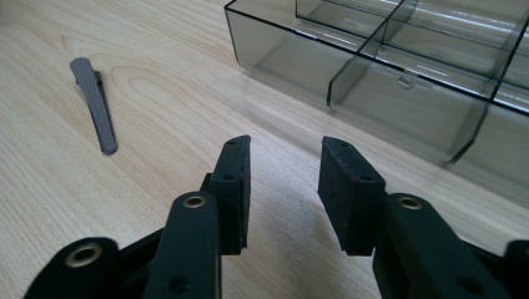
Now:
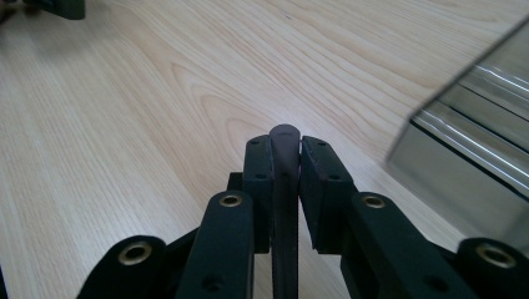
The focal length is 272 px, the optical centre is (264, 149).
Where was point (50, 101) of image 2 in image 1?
out of view
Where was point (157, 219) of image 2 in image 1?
[45, 154]
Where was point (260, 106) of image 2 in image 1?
[142, 53]
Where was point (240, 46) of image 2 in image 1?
[126, 12]
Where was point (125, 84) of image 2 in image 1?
[14, 60]
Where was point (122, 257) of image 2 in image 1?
on the gripper
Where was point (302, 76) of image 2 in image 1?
[181, 23]
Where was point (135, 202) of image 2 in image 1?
[23, 146]
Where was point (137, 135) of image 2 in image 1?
[26, 96]
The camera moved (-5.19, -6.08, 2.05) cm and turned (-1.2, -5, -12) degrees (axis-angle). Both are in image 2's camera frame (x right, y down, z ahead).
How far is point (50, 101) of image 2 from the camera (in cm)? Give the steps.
Match in image 1: out of view, so can't triangulate
Estimated depth ≈ 19.5 cm
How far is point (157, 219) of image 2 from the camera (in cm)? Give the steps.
Match in image 1: (45, 154)
Lens distortion: small
With the camera's turn undone = (45, 154) rotated by (1.2, 5, 12) degrees = (85, 108)
Disparity in y = 108 − 219 = -111 px
Pixels from centre = 108 − 149 = -41 px
Depth = (focal length × move down − pixels from centre × move ahead) / disparity = (272 × (-6.08) − (-41) × 2.05) / (-111) = (-1653.76 − (-84.05)) / (-111) = -1569.71 / (-111) = 14.1 cm
